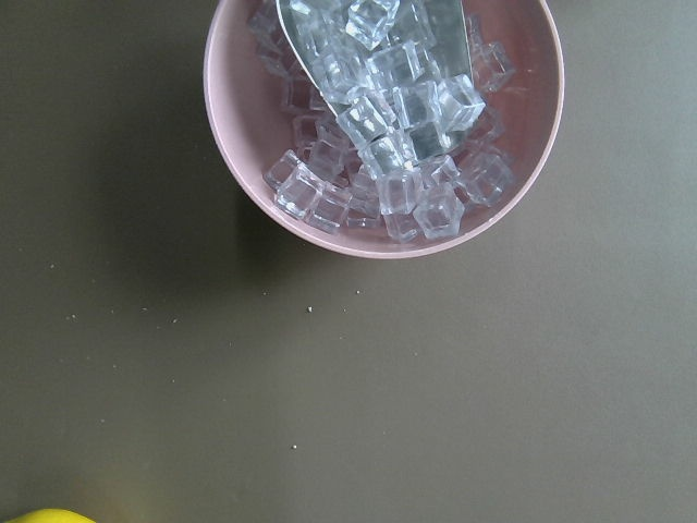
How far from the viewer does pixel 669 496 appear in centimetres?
37.0

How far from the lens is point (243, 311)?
1.208 feet

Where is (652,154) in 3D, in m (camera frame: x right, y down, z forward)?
(0.228, -0.079, 0.378)

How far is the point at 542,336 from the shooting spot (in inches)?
14.65

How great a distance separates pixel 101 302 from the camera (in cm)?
36.6

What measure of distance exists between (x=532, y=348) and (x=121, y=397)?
0.302 metres

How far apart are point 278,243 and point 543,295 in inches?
7.88

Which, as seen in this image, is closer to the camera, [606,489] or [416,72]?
[416,72]

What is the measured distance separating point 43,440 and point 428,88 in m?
0.357

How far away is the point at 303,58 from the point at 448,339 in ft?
0.710

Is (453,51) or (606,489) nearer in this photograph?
(453,51)

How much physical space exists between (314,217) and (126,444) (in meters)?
0.219

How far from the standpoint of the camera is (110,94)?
1.217ft

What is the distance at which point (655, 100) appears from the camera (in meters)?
0.379

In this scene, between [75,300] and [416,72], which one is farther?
[75,300]

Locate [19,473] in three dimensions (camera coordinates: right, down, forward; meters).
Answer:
(-0.238, 0.154, 0.361)

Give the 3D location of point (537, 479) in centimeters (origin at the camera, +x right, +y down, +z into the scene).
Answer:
(13.8, 16.1, 36.9)

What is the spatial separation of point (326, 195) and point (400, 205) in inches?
1.77

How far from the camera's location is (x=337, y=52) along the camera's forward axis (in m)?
0.285

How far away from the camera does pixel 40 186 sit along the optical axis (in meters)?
0.367

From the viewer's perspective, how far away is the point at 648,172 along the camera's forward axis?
14.86 inches
